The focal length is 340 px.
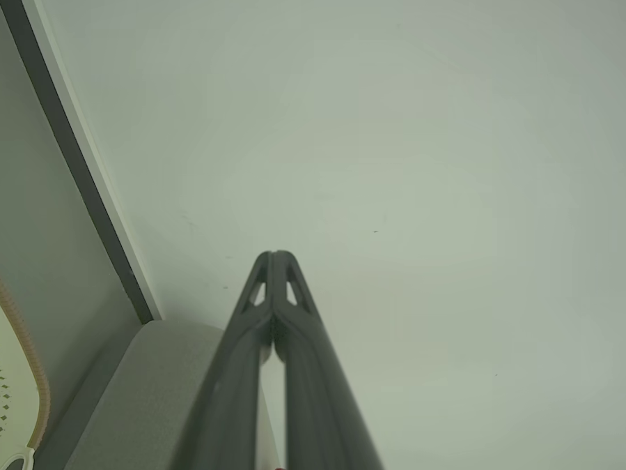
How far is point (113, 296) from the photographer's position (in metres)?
0.727

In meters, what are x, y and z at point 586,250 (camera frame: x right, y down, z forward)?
(0.561, 0.033, 0.737)

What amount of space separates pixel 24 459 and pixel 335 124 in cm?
65.3

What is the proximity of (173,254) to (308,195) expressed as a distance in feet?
1.060

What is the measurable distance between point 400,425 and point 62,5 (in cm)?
128.5

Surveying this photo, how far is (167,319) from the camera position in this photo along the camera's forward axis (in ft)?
2.638

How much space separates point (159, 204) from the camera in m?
0.649

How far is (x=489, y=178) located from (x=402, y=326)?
15.24 inches

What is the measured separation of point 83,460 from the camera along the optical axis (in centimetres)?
45.3

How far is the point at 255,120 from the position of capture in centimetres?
58.4

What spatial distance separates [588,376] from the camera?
36.50 inches

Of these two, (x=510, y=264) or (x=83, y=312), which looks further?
(x=510, y=264)

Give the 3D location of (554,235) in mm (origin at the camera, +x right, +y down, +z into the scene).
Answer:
(483, 1, 720)

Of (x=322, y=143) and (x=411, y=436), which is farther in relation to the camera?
(x=411, y=436)

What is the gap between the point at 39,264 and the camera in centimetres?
52.8

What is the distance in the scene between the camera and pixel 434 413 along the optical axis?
1.011m

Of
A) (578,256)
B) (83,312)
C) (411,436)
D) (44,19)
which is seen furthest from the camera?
(411,436)

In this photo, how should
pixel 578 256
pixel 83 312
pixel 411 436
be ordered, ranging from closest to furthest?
pixel 83 312 < pixel 578 256 < pixel 411 436

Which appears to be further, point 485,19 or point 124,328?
point 124,328

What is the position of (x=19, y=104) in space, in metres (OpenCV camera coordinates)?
(-0.485, -0.221, 0.498)

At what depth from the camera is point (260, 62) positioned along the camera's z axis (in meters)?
0.540

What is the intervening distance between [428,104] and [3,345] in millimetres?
698

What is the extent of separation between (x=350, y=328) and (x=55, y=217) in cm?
68.5
